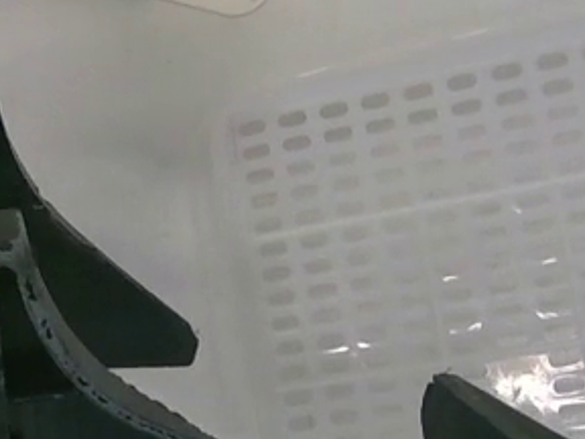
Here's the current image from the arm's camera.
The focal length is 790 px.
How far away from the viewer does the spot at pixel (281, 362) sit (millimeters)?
That's 392 mm.
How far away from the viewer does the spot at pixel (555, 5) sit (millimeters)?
That's 399 mm.
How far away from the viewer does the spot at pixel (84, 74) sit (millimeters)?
That's 435 mm.
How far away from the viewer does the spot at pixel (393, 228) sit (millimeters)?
That's 394 mm.
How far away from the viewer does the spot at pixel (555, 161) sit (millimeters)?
That's 386 mm.
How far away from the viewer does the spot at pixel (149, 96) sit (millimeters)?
That's 426 mm.
